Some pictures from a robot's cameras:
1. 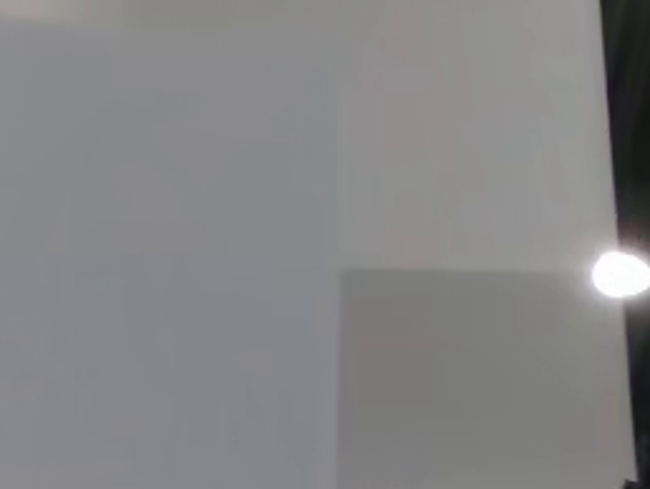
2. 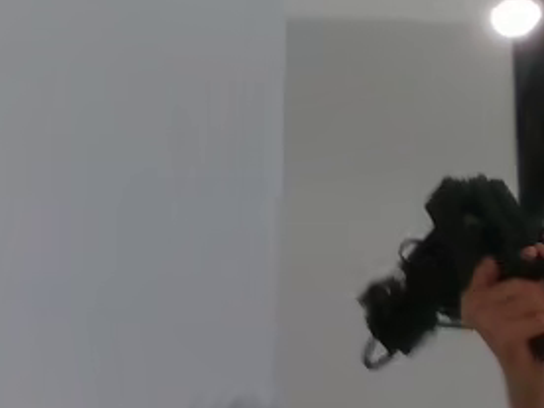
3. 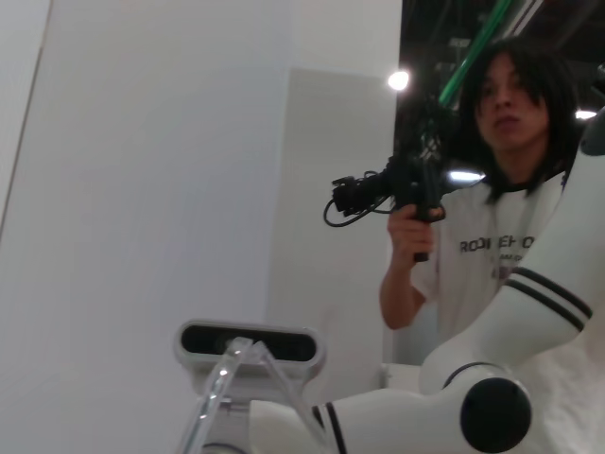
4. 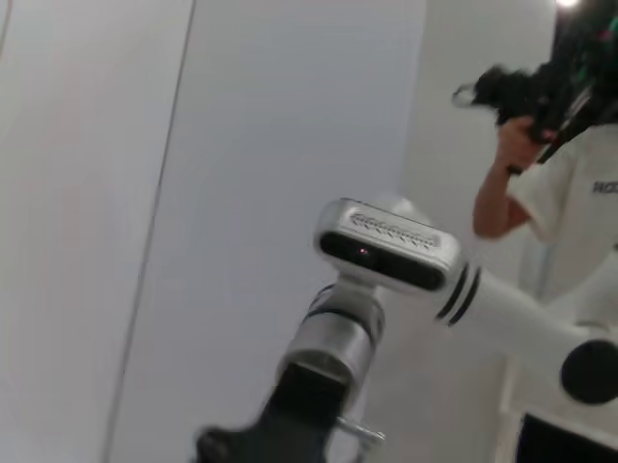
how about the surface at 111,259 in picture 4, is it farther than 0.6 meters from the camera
Yes
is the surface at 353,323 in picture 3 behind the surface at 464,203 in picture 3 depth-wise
Yes
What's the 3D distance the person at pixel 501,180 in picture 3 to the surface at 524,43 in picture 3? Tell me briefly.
I get 0.26 meters.
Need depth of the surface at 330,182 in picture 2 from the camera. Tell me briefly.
Looks like 2.11 meters.
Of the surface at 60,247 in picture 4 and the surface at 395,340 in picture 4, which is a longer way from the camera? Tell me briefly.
The farther one is the surface at 395,340 in picture 4.
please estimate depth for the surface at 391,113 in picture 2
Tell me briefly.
It's about 2.14 meters away.
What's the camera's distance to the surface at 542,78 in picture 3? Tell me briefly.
I'd estimate 1.03 meters.
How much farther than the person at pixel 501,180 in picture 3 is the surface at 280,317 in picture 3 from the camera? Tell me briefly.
The surface at 280,317 in picture 3 is 0.73 meters farther back.
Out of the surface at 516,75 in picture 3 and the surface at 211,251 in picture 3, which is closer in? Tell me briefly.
The surface at 211,251 in picture 3 is closer to the camera.
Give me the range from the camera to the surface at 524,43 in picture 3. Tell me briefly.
Its depth is about 1.05 meters.
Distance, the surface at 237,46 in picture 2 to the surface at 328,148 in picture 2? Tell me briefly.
roughly 1.12 meters
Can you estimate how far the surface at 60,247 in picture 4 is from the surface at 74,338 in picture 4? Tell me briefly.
Approximately 0.14 meters.
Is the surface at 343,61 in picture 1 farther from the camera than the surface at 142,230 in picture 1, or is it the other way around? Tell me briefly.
The surface at 343,61 in picture 1 is deeper.
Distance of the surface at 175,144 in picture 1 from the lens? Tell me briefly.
I'd estimate 1.07 meters.
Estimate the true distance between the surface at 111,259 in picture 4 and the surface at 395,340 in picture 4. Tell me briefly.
I'd say 1.19 meters.
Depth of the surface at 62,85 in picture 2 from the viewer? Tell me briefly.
It's roughly 1.00 meters from the lens.
